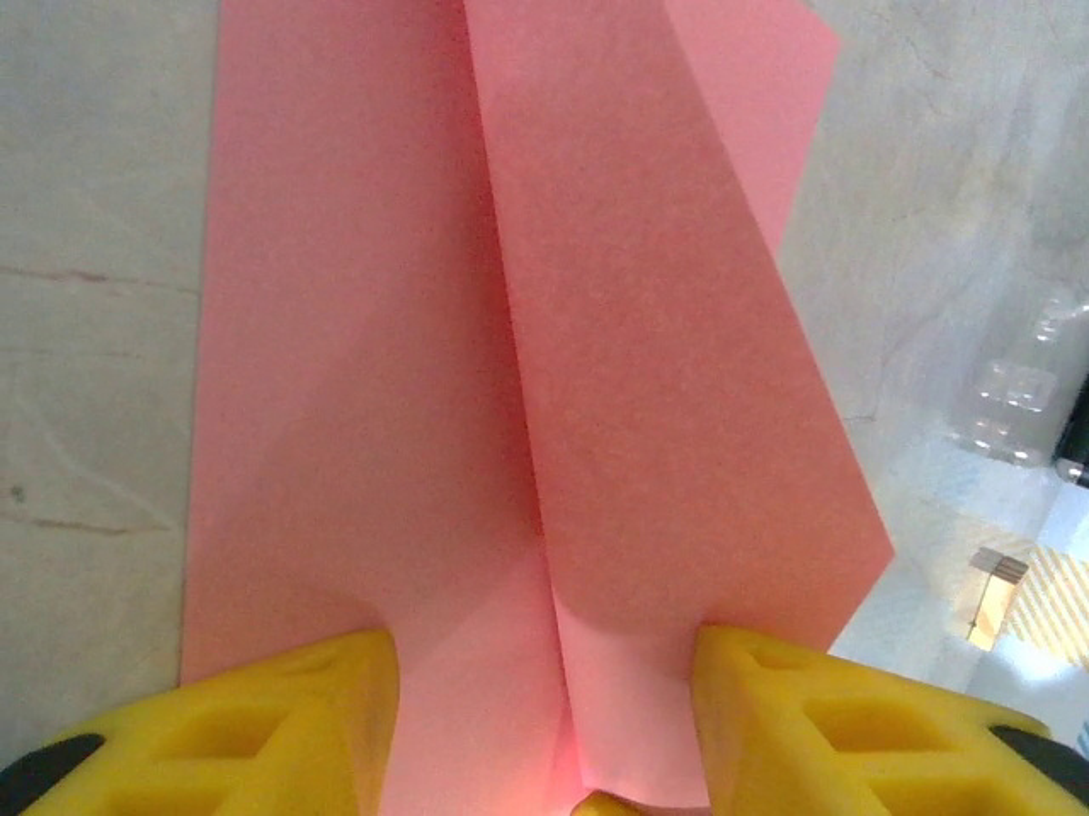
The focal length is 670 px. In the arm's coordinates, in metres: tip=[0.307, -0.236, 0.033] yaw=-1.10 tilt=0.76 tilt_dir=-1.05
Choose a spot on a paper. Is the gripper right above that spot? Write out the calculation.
Paper: at (647, 340)
Spot straight below the gripper: (473, 610)
Gap right in the picture: about 0.015 m
Gap up in the picture: about 0.044 m
Picture right, in the arm's axes = (cos(yaw), sin(yaw)) = (cos(-1.10), sin(-1.10)) = (0.454, -0.891)
Picture up, in the arm's axes = (-sin(yaw), cos(yaw)) = (0.891, 0.454)
Move = gap right * picture right + gap up * picture up = 0.015 * (0.454, -0.891) + 0.044 * (0.891, 0.454) = (0.046, 0.007) m
Target = tip + move = (0.307, -0.236) + (0.046, 0.007) = (0.353, -0.229) m
Length of the move = sqrt(0.046^2 + 0.007^2) = 0.047 m
Lined up (within 0.02 m)? 0.047 >= 0.02, so no
